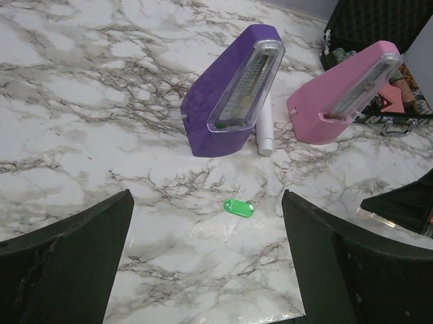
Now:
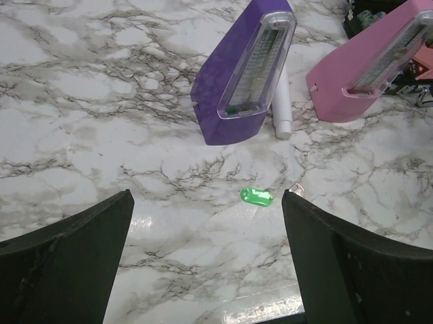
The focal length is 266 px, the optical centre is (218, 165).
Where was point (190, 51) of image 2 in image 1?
[182, 68]
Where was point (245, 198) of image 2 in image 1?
[228, 208]
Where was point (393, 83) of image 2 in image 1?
[362, 113]
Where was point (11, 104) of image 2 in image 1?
[1, 102]
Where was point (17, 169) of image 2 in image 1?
[2, 167]
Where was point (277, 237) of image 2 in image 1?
[256, 248]
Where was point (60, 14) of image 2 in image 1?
[58, 21]
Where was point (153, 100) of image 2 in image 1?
[144, 110]
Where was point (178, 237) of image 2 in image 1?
[162, 243]
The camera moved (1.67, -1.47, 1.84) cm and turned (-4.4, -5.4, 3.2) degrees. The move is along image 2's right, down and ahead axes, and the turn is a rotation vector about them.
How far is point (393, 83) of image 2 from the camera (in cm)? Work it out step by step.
Same point in image 1: (362, 113)
Lens distortion: small
Without the rotation = (362, 113) rotated by (4.4, 5.4, -3.2) degrees = (396, 78)
Disparity in y = 78 - 83 = -5 px, too small to triangulate
Estimated depth ≈ 52.0 cm
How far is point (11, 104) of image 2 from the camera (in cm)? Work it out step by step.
Same point in image 1: (1, 102)
Lens distortion: small
Without the rotation = (1, 102) rotated by (4.4, 5.4, -3.2) degrees = (33, 96)
Disparity in x = 33 - 11 = 22 px
Pixels from centre = 33 - 218 = -185 px
Depth = (focal length × move right - pixels from centre × move ahead) / disparity = (266 × 1.67 - (-185) × 1.84) / 22 = (444.22 - (-340.4)) / 22 = 784.62 / 22 = 35.7 cm
